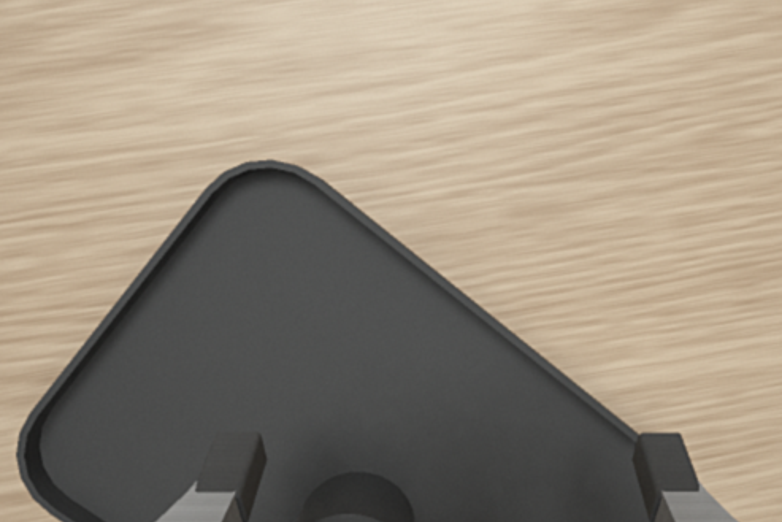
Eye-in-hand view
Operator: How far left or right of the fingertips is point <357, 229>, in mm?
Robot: left: 29 millimeters
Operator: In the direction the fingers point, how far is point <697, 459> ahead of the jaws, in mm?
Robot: roughly 54 millimeters
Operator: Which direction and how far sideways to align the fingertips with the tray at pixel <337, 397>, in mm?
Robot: left: 38 millimeters
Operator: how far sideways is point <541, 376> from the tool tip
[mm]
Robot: right: 28 millimeters
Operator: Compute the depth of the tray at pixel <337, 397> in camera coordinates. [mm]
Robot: roughly 204 millimeters
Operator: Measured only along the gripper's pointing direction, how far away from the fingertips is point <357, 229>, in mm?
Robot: roughly 82 millimeters
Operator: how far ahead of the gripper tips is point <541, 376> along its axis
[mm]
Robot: roughly 63 millimeters
